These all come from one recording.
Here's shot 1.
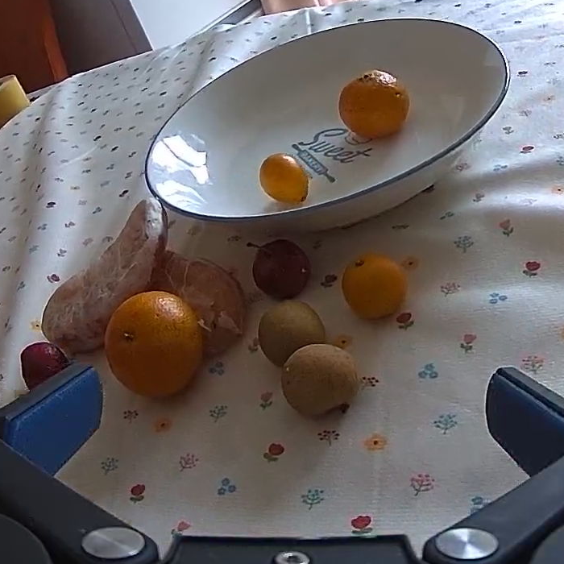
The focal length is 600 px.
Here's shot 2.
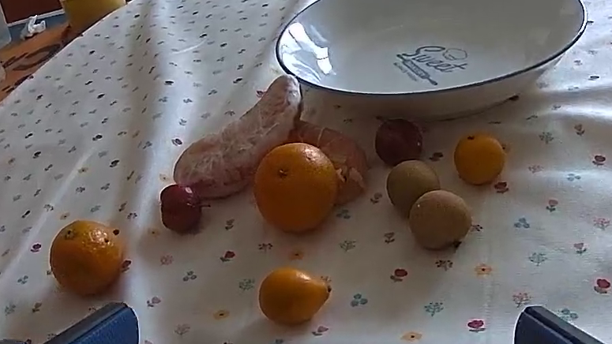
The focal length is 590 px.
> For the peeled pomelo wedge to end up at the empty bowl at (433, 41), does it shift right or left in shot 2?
Right.
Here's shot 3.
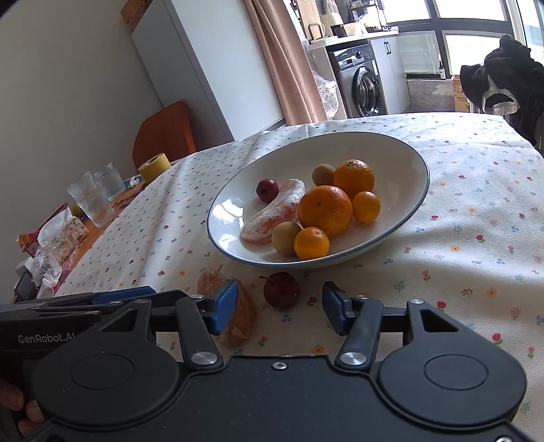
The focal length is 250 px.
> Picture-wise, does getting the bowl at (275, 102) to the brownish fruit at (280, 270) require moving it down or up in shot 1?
Down.
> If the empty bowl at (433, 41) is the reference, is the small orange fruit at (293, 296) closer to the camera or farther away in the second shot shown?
Closer.
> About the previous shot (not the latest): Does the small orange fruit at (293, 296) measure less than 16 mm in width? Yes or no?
No.
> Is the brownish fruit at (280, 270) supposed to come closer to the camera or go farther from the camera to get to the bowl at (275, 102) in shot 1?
Farther.
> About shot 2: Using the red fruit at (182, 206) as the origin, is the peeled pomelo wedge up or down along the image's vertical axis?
Up.
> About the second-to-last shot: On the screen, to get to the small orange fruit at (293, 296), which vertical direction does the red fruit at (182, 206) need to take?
Down.
